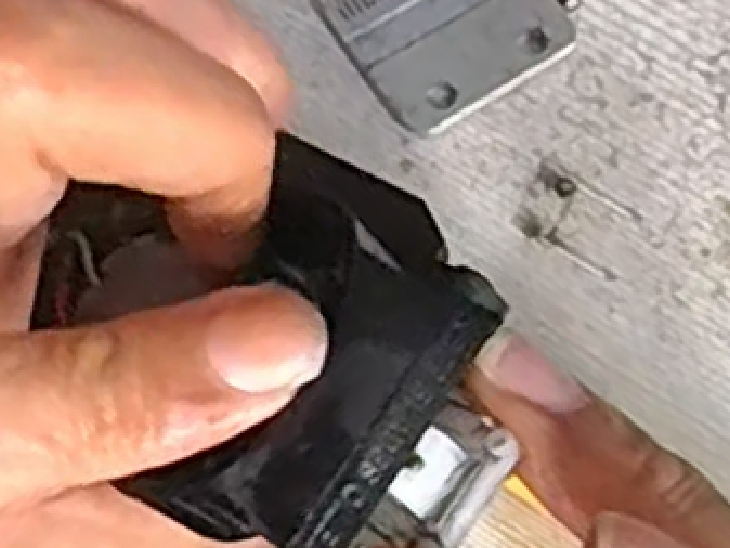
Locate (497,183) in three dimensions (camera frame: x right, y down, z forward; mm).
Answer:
(29, -20, 290)

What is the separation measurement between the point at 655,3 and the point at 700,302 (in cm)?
7.2

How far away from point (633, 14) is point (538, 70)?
1.09 inches

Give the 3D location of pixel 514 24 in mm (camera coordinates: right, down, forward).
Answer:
(33, -56, 299)

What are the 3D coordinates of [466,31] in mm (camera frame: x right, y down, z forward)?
(22, -54, 297)

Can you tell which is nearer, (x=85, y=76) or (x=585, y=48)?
(x=85, y=76)

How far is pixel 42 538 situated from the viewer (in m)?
0.20

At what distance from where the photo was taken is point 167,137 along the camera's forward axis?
0.15 metres

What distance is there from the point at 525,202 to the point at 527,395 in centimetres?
13.3

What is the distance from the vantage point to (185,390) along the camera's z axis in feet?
0.46

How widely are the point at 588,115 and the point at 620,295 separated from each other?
4.2cm

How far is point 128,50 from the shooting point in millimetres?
142

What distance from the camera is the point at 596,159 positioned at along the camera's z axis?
294 millimetres

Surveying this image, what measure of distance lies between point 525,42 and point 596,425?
157mm

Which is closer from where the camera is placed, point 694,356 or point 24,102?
point 24,102

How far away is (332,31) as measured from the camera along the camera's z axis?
0.982 ft

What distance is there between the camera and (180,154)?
0.15 metres

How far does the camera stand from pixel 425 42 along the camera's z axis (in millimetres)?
295

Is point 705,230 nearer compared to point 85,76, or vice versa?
point 85,76

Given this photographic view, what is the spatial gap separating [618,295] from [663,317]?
0.034 ft

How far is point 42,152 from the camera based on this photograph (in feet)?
0.46
